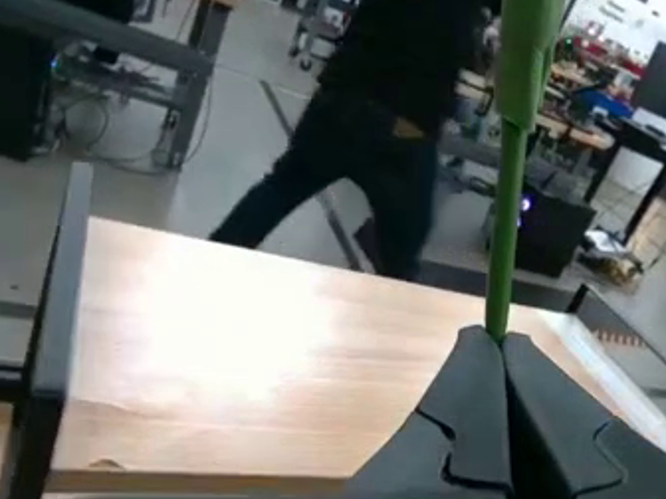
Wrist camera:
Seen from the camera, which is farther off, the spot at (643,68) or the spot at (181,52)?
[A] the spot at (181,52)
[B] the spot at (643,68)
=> B
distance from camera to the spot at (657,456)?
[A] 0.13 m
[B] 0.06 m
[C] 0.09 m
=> B
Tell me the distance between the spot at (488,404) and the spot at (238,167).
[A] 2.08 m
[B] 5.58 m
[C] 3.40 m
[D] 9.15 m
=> C
